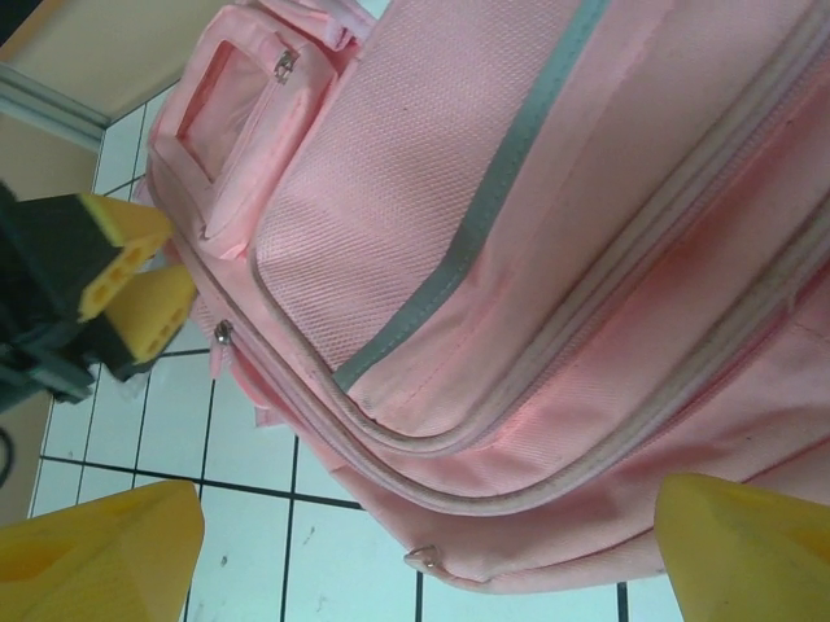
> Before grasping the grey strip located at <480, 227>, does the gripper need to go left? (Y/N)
N.
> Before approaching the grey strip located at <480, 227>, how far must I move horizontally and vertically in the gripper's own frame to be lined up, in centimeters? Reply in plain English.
To line the gripper up with the grey strip located at <480, 227> in its own frame, it should move 1.8 centimeters to the right and 2.6 centimeters up.
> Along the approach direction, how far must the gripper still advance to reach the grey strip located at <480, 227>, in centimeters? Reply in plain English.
For the fingertips to be even with the grey strip located at <480, 227>, the arm must advance 8.8 centimeters.
